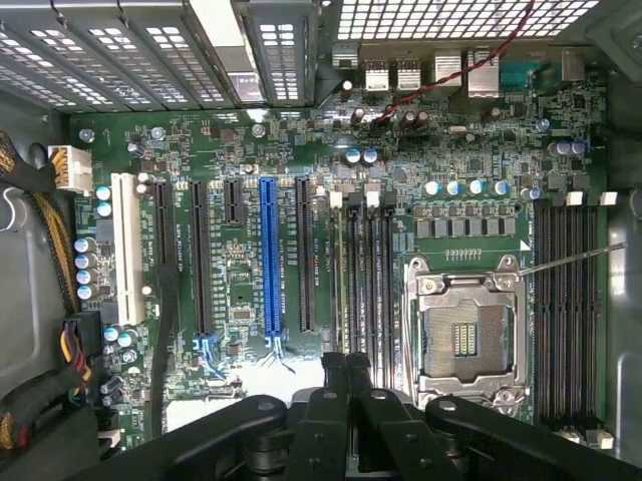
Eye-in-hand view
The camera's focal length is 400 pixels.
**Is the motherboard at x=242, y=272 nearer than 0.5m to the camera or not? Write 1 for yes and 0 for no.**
1

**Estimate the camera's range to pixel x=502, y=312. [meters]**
From the lens, pixel x=502, y=312 is about 0.239m away.

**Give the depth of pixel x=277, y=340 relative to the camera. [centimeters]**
Pixel x=277, y=340 appears at a camera distance of 22.8cm.

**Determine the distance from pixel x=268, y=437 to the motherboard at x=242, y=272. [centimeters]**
The vector from pixel x=268, y=437 to the motherboard at x=242, y=272 has a length of 14.9cm.

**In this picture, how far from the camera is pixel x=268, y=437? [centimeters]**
Pixel x=268, y=437 sits 9.4cm from the camera.

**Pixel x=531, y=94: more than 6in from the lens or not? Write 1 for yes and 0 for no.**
1

